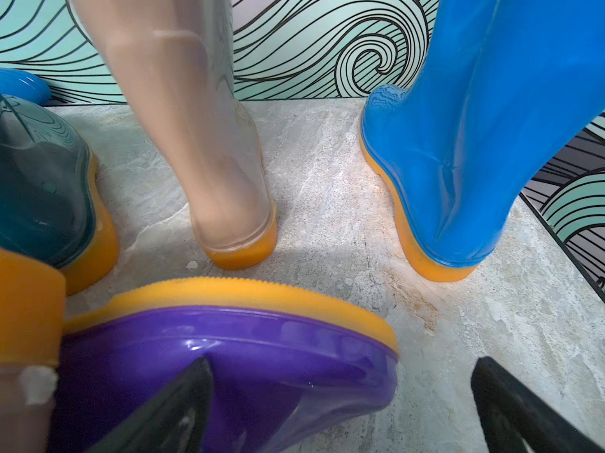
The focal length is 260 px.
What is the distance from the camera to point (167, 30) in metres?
0.106

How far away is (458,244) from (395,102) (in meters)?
0.166

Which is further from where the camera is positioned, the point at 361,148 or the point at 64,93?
the point at 64,93

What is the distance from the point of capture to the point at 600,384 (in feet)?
0.499

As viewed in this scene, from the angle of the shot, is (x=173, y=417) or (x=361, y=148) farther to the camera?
(x=361, y=148)

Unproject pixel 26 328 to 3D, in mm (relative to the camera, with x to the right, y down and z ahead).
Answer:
(-76, 26, 84)

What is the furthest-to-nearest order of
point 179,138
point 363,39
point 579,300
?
1. point 363,39
2. point 579,300
3. point 179,138

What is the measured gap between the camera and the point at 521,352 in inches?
6.57

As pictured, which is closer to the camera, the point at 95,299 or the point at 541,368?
the point at 541,368

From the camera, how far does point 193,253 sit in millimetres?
226

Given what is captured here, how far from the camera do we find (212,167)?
0.502 feet

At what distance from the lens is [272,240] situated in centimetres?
21.9

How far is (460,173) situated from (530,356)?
134mm

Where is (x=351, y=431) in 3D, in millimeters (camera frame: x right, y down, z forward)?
(29, 109, 148)

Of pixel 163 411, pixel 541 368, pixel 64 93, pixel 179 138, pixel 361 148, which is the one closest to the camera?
pixel 163 411

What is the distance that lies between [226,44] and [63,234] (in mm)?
166

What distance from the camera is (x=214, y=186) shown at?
161 mm

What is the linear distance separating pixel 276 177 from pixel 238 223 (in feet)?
0.362

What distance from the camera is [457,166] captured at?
14.9cm

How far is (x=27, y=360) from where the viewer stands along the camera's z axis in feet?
0.276

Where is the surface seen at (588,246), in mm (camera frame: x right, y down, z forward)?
(293, 20, 232)

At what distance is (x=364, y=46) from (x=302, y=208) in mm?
274
